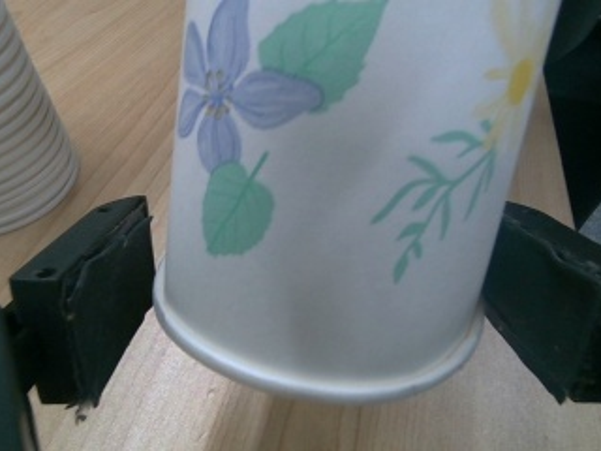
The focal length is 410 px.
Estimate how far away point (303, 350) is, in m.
0.07
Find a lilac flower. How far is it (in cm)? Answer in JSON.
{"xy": [269, 96], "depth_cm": 5.5}
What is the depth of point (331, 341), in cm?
6.7
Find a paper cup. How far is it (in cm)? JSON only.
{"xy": [355, 100], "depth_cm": 5.3}
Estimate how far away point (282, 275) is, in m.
0.06
